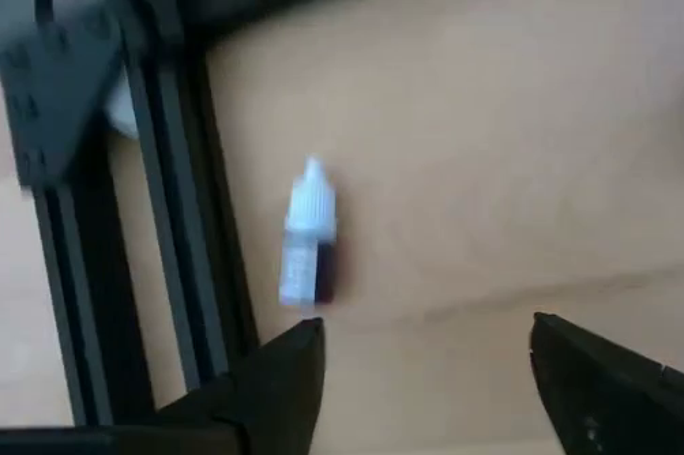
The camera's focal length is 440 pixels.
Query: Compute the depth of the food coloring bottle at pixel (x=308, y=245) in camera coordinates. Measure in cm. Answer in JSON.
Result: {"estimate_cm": 15}
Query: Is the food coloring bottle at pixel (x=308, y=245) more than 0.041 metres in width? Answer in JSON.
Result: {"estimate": false}
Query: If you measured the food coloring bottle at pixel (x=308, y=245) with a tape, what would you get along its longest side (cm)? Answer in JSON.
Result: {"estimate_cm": 5}
